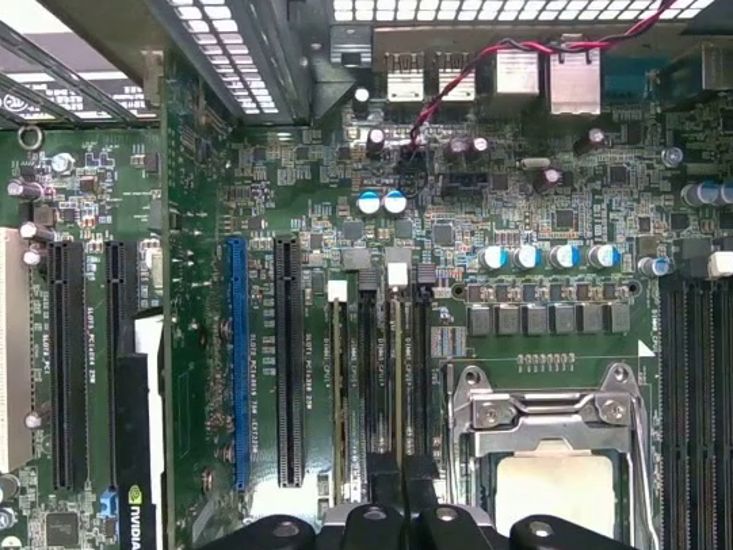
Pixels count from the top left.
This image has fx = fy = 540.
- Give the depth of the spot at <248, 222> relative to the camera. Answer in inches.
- 7.9 inches.
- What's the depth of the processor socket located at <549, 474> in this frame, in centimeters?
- The depth is 19.5 centimeters.
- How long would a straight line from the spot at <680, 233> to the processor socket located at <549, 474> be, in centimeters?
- 10.4 centimeters
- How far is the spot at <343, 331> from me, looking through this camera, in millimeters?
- That's 199 millimeters.
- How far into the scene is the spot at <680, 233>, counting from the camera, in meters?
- The spot at <680, 233> sits about 0.203 meters away.
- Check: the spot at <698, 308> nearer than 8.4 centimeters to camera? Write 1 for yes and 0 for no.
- 0
